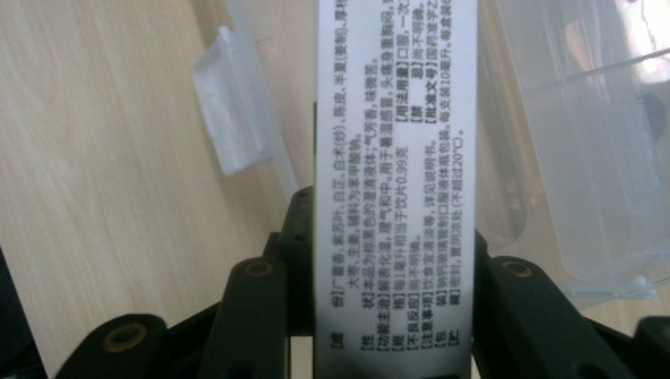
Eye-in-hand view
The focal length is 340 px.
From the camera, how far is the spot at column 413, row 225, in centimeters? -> Approximately 6.7 cm.
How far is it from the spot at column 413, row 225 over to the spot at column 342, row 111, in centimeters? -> Around 2.6 cm.
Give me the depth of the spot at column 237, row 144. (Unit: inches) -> It's about 7.6 in away.
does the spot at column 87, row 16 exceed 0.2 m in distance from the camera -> Yes
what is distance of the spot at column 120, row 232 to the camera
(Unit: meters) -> Close to 0.256 m.
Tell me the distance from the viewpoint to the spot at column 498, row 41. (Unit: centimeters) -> About 27.9 cm.
